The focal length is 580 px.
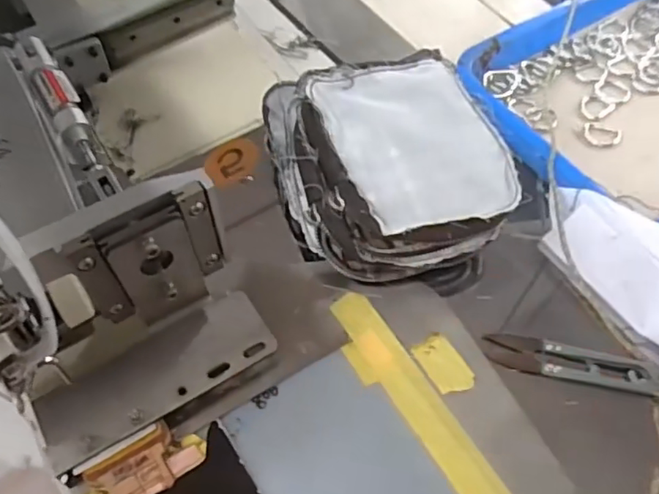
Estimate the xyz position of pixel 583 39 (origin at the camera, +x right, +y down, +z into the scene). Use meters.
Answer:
(0.225, -0.184, 0.551)

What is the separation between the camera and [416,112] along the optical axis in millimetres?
413

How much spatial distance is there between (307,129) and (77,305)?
0.220 meters

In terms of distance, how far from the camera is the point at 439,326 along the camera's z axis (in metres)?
0.379

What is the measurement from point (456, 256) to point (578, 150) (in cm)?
17.5

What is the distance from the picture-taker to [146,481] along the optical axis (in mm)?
313

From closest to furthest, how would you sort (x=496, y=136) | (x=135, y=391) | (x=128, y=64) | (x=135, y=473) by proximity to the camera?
(x=135, y=473) < (x=135, y=391) < (x=496, y=136) < (x=128, y=64)

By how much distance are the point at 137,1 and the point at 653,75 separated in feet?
1.437

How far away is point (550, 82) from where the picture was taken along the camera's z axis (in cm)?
52.4

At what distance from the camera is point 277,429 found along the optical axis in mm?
346

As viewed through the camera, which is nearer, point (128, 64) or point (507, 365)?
point (507, 365)

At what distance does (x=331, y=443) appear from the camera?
1.162ft

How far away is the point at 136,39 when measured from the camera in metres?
0.473

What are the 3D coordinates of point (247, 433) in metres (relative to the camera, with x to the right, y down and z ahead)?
(-0.050, 0.113, 0.339)

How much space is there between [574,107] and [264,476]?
0.390 metres

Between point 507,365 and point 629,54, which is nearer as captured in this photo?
point 507,365

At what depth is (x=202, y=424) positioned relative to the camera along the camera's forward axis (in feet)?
1.135

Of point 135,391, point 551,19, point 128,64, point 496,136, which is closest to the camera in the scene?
point 135,391

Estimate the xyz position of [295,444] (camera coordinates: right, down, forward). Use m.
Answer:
(-0.021, 0.122, 0.347)

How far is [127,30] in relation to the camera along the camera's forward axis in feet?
1.520

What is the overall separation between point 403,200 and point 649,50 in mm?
321

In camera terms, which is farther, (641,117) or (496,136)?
(641,117)

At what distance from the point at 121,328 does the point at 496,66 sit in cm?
38.3
